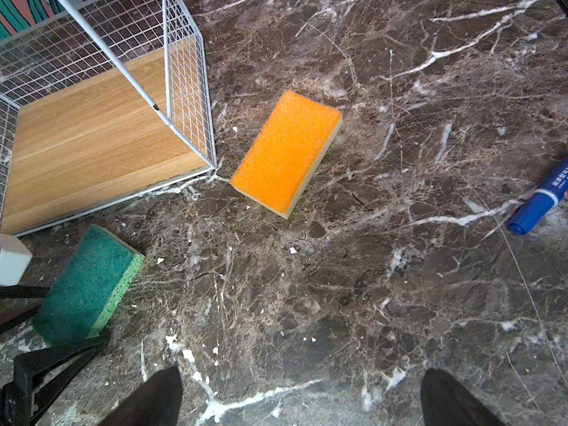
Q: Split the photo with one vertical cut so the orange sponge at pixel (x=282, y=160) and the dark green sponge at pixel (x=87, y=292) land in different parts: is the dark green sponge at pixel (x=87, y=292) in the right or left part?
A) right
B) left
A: B) left
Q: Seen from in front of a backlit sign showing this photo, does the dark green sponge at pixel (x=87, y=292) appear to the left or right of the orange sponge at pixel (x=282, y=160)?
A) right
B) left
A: B) left
